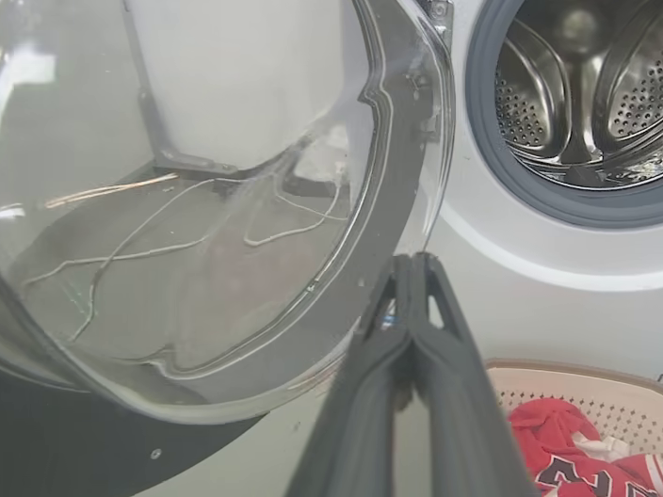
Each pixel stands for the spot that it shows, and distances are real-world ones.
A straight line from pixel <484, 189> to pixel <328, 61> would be twenty-eight centimetres long.
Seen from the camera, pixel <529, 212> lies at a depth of fifty-two centimetres.
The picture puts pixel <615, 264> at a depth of fifty-one centimetres.
